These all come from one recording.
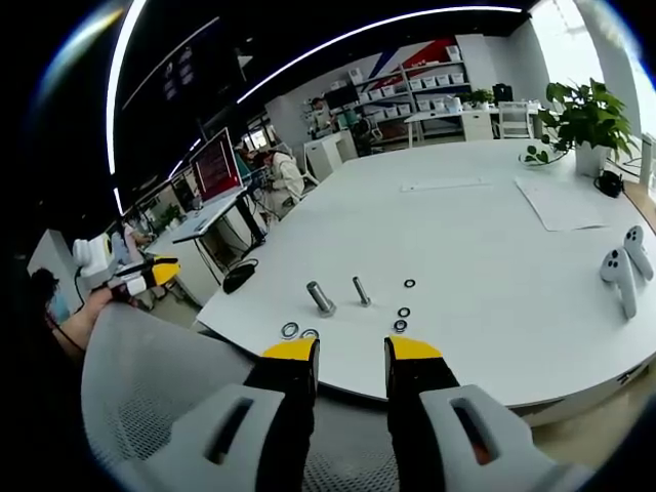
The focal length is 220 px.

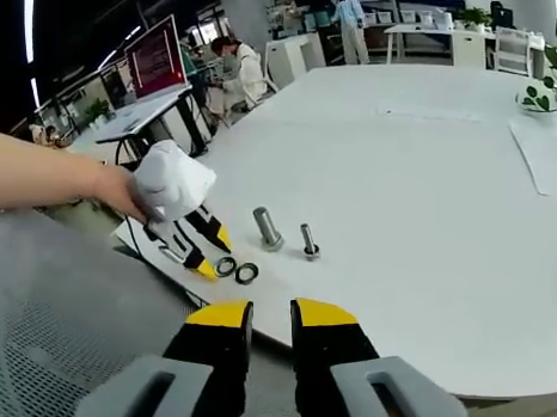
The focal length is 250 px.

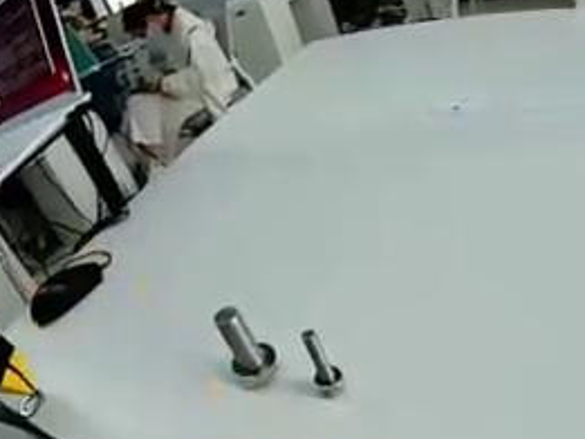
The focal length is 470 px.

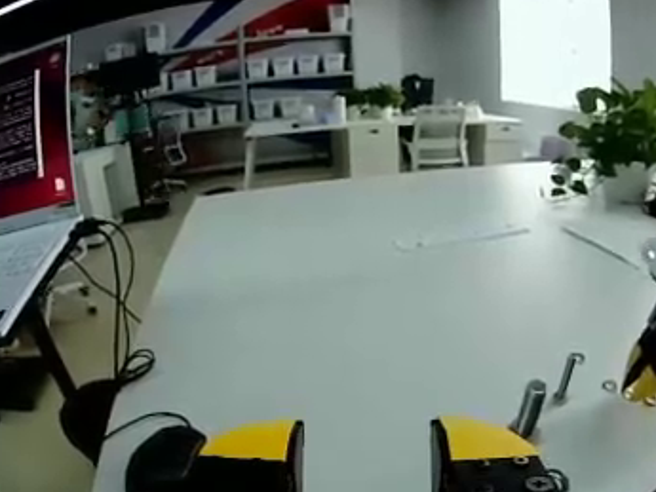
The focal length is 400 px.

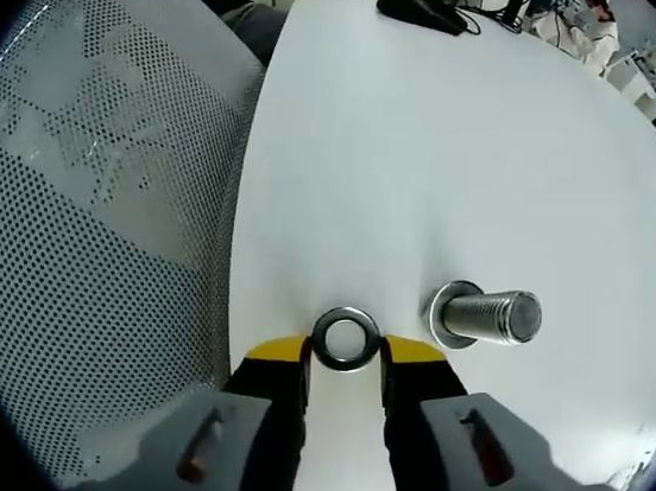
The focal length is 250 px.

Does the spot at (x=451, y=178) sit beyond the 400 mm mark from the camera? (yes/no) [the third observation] Yes.
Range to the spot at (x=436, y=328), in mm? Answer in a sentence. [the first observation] Measured from the camera, the spot at (x=436, y=328) is 266 mm away.
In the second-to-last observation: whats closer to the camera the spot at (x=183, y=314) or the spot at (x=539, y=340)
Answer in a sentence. Weighing the spot at (x=183, y=314) against the spot at (x=539, y=340) for camera distance, the nearer is the spot at (x=539, y=340).
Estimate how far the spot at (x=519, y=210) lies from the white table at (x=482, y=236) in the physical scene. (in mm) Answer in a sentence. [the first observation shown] Taking depth into account, the white table at (x=482, y=236) and the spot at (x=519, y=210) are 150 mm apart.
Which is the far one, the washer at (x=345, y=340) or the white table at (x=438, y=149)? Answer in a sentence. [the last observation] As for the washer at (x=345, y=340) and the white table at (x=438, y=149), the farther away is the white table.
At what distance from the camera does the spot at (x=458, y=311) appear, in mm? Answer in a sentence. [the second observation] The photo places the spot at (x=458, y=311) at a depth of 211 mm.
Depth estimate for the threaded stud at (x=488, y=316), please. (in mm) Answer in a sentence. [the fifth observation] Along the camera's viewing axis, the threaded stud at (x=488, y=316) is 72 mm out.
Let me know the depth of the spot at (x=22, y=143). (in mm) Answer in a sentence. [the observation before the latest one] The spot at (x=22, y=143) appears at a camera distance of 419 mm.
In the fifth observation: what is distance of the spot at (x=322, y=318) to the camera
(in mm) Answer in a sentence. The z-distance from the camera to the spot at (x=322, y=318) is 126 mm.
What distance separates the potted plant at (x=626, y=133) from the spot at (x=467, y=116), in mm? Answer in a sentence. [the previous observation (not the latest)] A straight line from the potted plant at (x=626, y=133) to the spot at (x=467, y=116) would be 2573 mm long.
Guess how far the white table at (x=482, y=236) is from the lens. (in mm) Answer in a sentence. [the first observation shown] Measured from the camera, the white table at (x=482, y=236) is 374 mm away.
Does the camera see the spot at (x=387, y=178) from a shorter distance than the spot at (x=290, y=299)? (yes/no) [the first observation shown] No.
